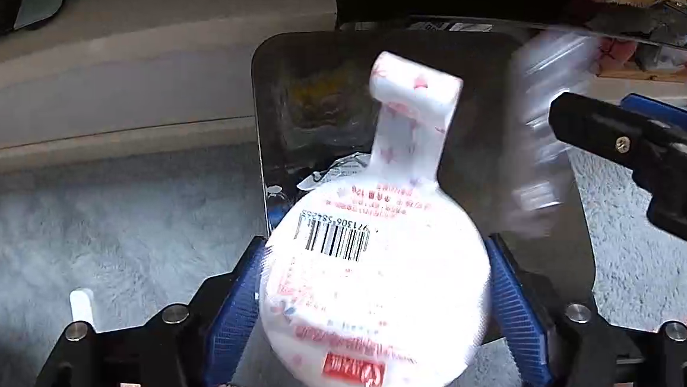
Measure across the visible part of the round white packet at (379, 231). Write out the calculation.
Physical size ~ 5.8 cm
Edge pixels: (298, 202), (488, 272)
Apparent size = sqrt((488 - 298)**2 + (272 - 202)**2) = 202 px
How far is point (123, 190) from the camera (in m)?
0.351
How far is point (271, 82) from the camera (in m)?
0.192
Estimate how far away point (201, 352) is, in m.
0.062
